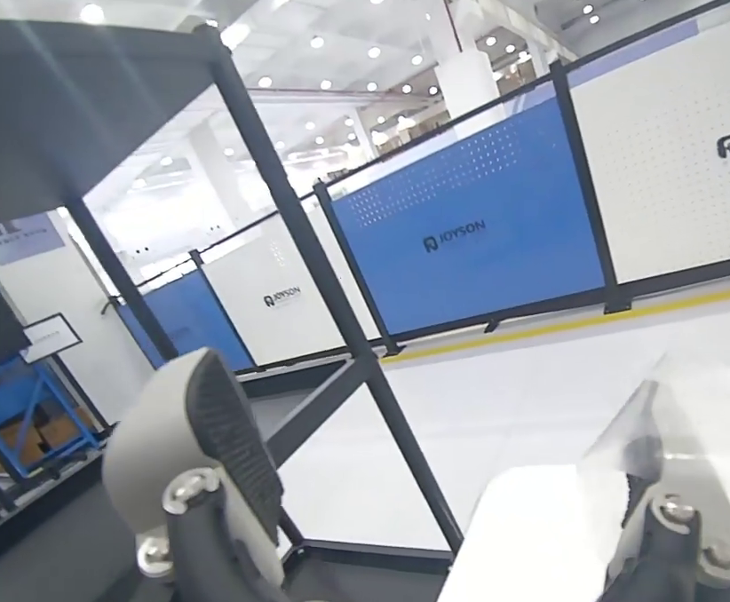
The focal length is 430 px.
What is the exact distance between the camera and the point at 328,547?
2.340 ft

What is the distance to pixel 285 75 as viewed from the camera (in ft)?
17.283

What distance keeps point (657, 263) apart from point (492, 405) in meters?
1.105

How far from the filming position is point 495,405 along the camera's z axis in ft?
5.714

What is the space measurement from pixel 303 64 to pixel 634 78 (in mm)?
4275

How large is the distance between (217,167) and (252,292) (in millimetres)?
2345

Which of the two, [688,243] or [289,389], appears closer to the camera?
[289,389]

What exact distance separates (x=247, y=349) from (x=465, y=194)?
201.5 cm

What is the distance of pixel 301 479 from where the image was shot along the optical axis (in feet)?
6.078

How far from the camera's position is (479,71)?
15.019ft

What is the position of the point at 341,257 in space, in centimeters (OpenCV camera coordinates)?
(-14.7, -28.4, 297.6)

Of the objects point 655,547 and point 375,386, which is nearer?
point 655,547

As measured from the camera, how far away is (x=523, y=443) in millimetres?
1383

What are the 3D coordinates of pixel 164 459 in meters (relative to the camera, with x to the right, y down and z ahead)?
(-0.042, 0.033, 0.091)

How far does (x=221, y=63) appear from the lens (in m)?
0.436

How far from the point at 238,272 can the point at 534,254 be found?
2022 mm

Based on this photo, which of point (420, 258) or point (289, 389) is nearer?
point (289, 389)

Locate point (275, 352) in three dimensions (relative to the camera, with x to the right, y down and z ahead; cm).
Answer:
(-65.4, 38.9, 326.5)

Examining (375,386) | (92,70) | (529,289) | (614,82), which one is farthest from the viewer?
(529,289)

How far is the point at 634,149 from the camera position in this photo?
1.822 m

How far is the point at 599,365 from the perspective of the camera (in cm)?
164.7

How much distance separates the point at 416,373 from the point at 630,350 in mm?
1202

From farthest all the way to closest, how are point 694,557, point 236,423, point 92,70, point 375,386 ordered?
point 375,386 → point 92,70 → point 236,423 → point 694,557
